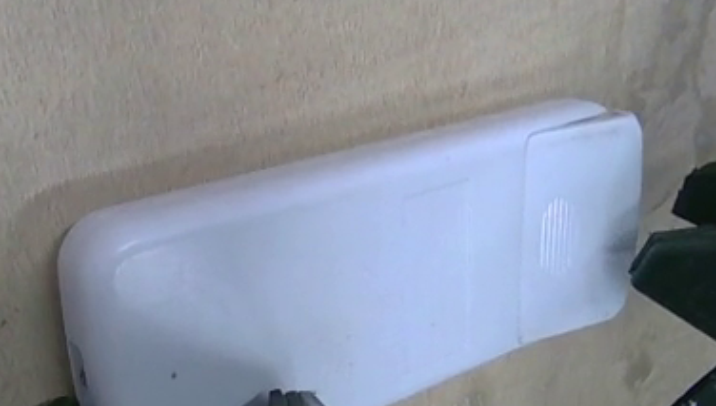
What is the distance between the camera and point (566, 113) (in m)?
0.189

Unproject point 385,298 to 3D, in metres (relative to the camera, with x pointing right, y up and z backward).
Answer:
(0.005, -0.019, -0.160)

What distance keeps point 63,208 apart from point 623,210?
0.128m

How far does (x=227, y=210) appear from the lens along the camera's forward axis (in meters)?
0.135

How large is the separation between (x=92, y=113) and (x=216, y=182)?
0.025 meters

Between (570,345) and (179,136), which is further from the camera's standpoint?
(570,345)

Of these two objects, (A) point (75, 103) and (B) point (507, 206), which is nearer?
(A) point (75, 103)

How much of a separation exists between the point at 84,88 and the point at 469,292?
8.9 centimetres

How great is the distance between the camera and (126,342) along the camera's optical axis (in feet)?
0.414

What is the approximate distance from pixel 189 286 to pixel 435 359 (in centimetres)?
6.2

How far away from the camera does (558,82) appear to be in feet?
0.693

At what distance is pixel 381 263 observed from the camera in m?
0.158

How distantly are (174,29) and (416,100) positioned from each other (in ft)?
0.196

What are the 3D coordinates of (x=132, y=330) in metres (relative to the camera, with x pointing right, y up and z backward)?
(-0.036, -0.020, -0.126)

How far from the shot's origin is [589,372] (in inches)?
9.75

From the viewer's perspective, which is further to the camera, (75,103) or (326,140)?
(326,140)

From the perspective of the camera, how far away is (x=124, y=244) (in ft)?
0.406

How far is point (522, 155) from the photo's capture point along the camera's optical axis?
179 millimetres

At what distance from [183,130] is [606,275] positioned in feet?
0.355

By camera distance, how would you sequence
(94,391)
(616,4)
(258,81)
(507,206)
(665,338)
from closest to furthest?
1. (94,391)
2. (258,81)
3. (507,206)
4. (616,4)
5. (665,338)

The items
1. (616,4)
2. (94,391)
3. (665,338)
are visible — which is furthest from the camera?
(665,338)

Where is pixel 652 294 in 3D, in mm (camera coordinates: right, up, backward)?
(61, -20, -183)

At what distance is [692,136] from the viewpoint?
0.254m
